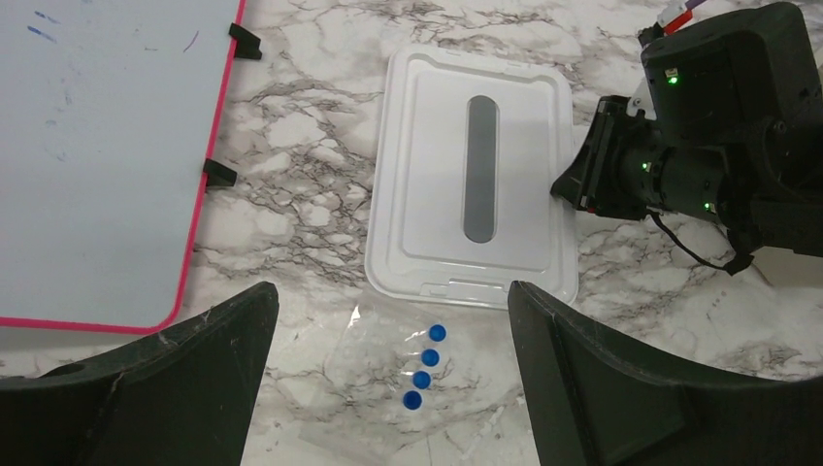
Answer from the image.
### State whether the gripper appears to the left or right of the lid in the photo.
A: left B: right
A: left

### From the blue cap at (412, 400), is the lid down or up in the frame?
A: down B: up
B: up

